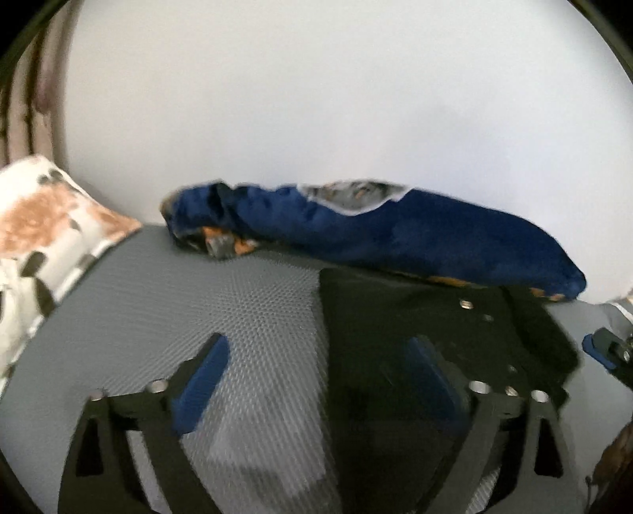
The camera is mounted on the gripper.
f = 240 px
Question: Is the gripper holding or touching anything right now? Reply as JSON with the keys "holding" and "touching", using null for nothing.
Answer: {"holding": null, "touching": null}

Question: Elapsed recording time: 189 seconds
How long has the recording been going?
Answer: The recording has been going for 189 seconds.

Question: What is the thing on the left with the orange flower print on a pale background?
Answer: A floral pillow or cushion

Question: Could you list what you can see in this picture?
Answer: I can see a floral cushion, a rolled blue blanket, a folded black cloth item with metal snaps or buttons, a grey textured surface, a white wall, part of a curtain and black gripper parts with blue pads.

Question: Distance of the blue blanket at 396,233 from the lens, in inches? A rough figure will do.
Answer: ~10 inches

